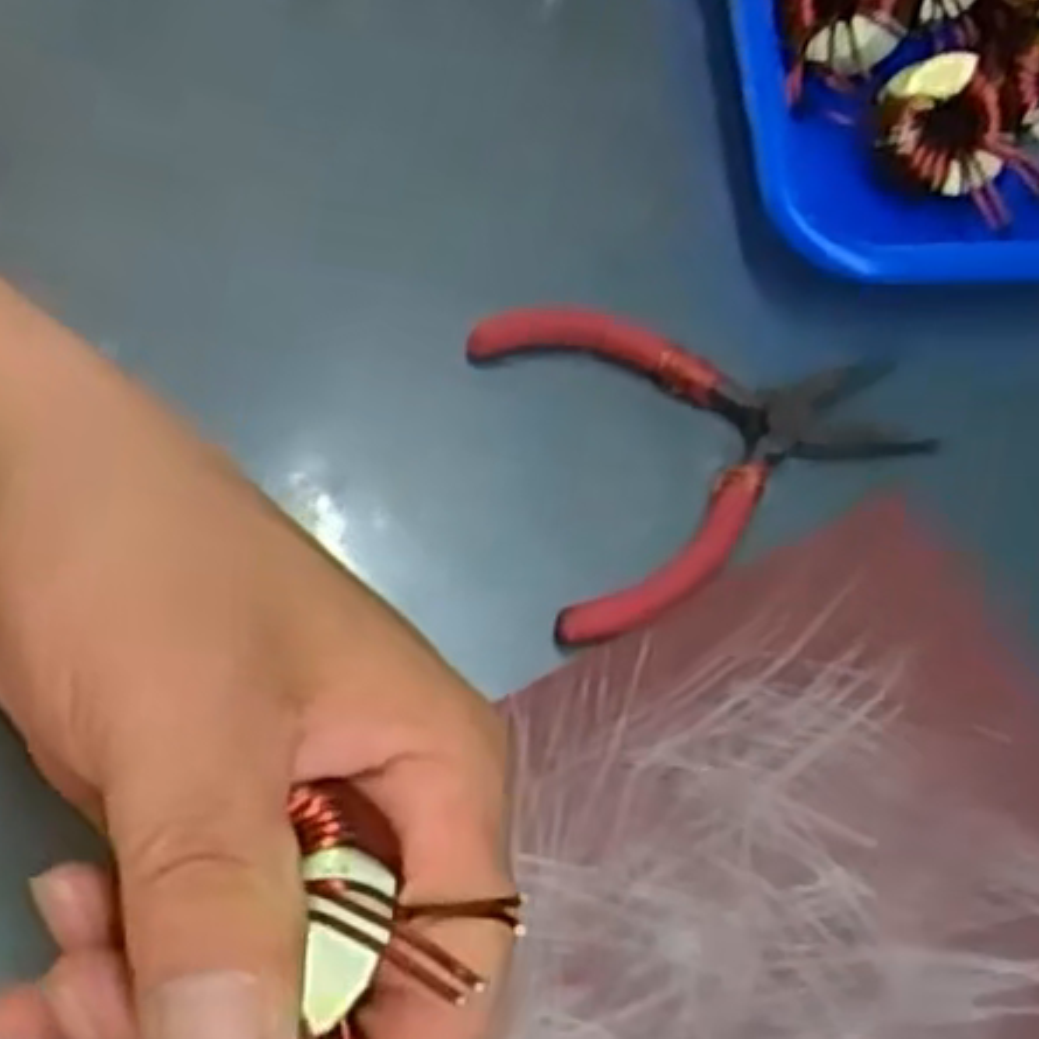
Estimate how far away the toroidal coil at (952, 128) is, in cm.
42.0
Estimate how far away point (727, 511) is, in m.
0.385
